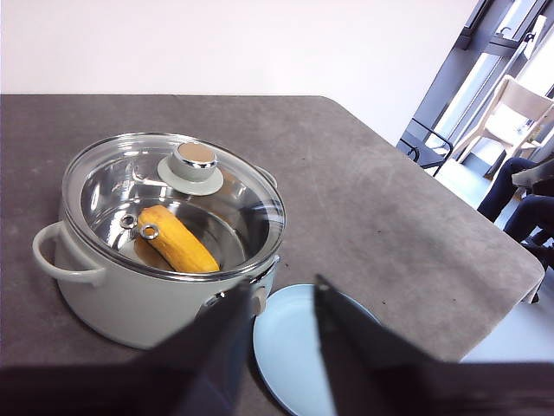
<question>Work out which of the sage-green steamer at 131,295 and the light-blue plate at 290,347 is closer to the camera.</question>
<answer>sage-green steamer</answer>
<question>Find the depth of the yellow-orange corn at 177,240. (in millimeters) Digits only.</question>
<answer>449</answer>
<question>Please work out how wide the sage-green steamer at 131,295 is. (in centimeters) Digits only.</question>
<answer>22.9</answer>
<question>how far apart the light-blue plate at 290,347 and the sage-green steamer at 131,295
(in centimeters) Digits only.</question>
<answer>21.4</answer>
